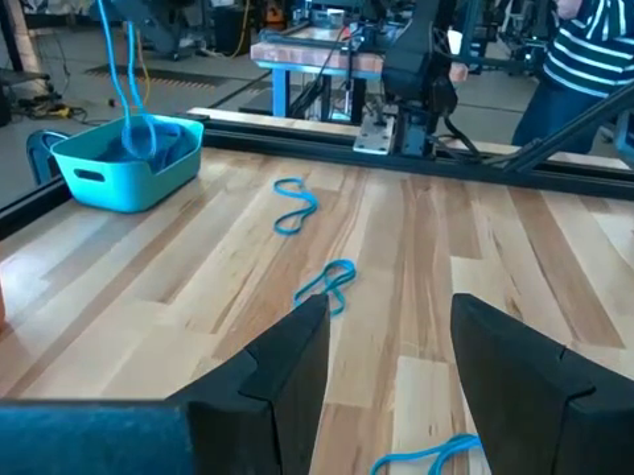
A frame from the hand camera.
Checking: how far is pixel (317, 106) from my camera right now?
A: 452.2 cm
B: 1267.0 cm
C: 270.2 cm
D: 756.9 cm

C

Please report the distance between the lens and pixel (230, 145).
A: 236.5 cm
B: 98.1 cm
C: 152.3 cm
D: 63.2 cm

D

Of pixel (27, 207) and pixel (247, 352), which sits deeper in the scene?
A: pixel (27, 207)
B: pixel (247, 352)

A

farther from camera: pixel (488, 383) than pixel (315, 290)?
A: No
B: Yes

A

Give an estimate of the distance between pixel (317, 106) and pixel (247, 352).
A: 276.0 cm
B: 160.2 cm

A

I want to know how far pixel (315, 31) is from the camera.
A: 340.6 cm
B: 184.3 cm
C: 629.4 cm
D: 1163.0 cm

B

